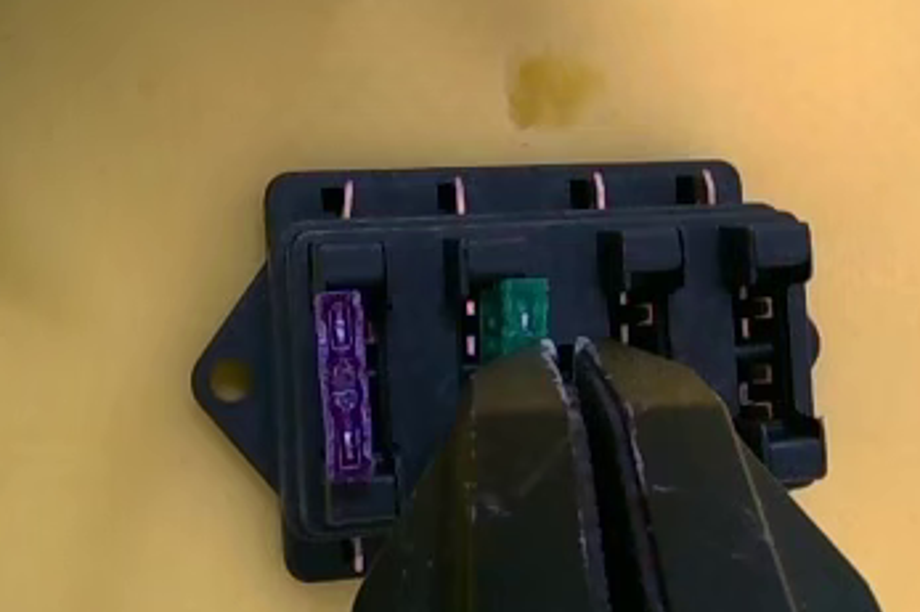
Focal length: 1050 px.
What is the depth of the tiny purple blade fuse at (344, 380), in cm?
12.2
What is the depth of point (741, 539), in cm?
6.7
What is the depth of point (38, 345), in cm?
12.6
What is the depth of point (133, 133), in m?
0.131
